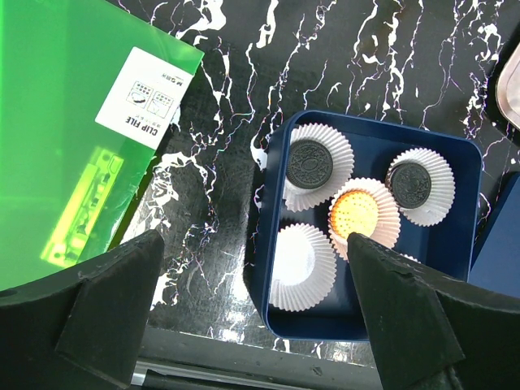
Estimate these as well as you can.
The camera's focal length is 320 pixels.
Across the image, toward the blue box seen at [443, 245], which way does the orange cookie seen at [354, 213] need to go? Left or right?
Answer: right
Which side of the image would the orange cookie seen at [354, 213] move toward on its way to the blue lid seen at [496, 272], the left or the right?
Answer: right
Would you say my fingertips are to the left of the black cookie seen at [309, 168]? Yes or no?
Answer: yes
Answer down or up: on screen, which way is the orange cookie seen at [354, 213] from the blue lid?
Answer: up
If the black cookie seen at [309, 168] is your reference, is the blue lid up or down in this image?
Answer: down
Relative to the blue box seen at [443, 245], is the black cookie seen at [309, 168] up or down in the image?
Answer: up
